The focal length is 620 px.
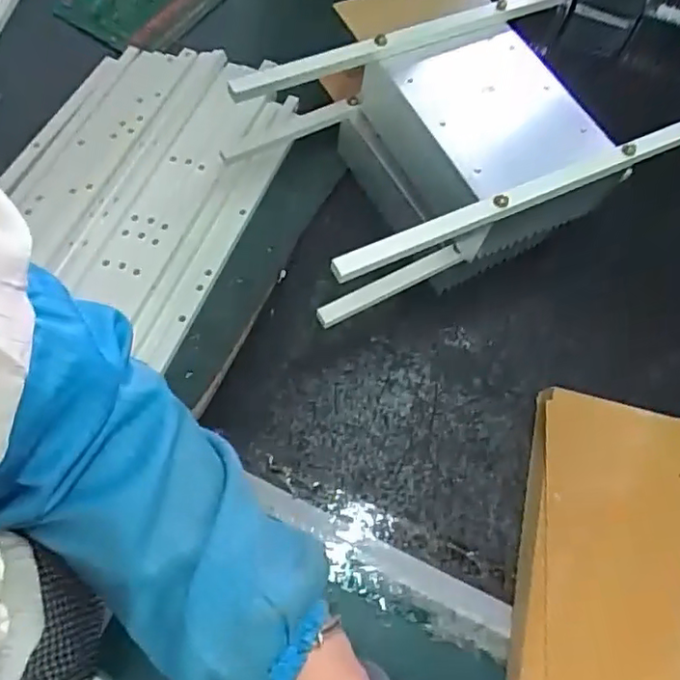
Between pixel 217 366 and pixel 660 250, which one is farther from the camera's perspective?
pixel 660 250

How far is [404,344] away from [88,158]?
1.043ft

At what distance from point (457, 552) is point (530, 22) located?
547 millimetres

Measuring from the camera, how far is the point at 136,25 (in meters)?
0.62

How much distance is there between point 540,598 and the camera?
1.443 ft

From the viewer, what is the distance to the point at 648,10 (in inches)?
24.98

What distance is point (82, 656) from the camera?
0.34 meters

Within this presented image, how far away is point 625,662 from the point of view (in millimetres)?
419

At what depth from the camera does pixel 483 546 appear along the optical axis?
0.46 meters

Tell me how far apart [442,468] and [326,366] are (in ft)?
0.39

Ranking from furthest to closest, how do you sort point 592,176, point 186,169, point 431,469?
point 186,169 > point 431,469 > point 592,176

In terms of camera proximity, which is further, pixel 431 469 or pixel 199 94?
pixel 199 94

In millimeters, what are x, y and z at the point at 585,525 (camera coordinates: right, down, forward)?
(180, 135, 459)

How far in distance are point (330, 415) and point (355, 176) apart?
220 mm

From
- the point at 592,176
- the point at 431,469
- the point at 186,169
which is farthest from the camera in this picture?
the point at 186,169

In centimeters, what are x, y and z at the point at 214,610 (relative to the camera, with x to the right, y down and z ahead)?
(-5.5, 11.8, 27.3)

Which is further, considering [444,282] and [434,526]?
[444,282]

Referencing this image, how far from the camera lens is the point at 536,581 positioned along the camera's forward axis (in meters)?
0.45

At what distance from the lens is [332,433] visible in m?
0.48

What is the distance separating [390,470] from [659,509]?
19.8cm

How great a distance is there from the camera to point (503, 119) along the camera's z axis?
0.47m

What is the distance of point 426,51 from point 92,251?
12.27 inches

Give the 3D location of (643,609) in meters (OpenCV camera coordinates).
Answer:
(0.210, 0.186, 0.436)
